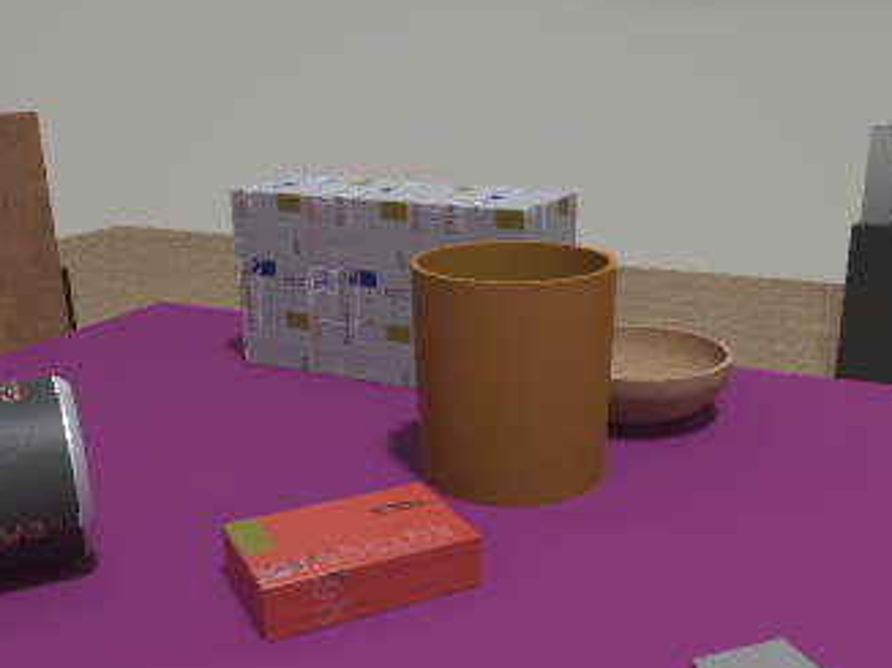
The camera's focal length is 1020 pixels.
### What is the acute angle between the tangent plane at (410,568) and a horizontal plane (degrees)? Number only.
89

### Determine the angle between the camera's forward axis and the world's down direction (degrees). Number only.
74

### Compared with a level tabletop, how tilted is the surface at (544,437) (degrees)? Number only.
88

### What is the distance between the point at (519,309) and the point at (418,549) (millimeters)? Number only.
112

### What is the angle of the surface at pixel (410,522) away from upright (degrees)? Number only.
90

